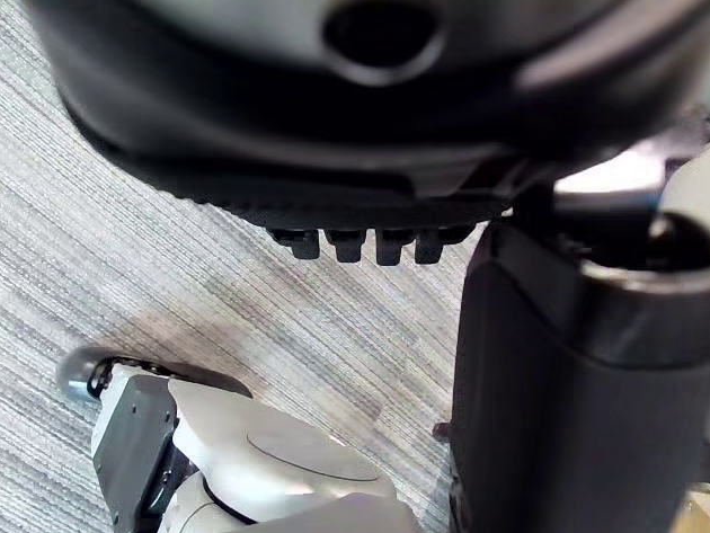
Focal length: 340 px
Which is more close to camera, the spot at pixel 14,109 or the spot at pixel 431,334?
The spot at pixel 14,109, I think.
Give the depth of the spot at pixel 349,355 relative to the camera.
474mm or so.
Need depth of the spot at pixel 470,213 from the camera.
That's 65mm.
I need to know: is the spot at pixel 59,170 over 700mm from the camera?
No.
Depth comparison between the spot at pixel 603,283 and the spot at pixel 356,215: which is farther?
That would be the spot at pixel 356,215.
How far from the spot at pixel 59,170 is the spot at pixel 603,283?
Roughly 506mm.
